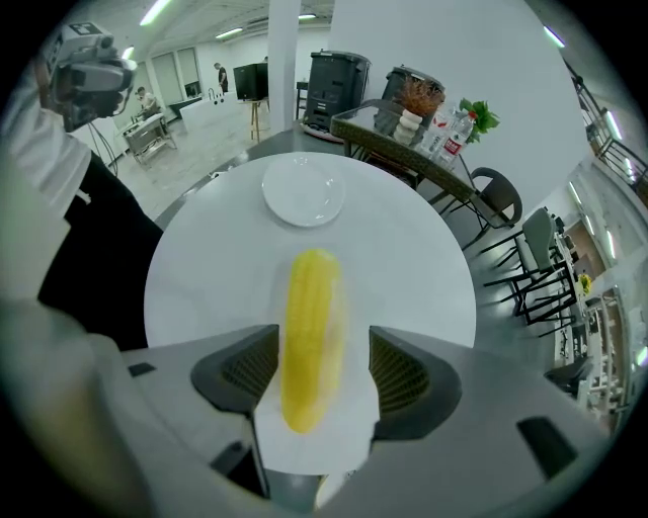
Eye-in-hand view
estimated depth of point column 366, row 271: 0.19 metres
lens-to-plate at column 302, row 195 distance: 0.23 metres
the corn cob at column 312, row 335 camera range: 0.13 metres
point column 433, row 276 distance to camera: 0.21 metres
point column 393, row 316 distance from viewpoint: 0.17 metres
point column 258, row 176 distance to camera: 0.24 metres
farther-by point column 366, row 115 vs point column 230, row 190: 0.37 metres
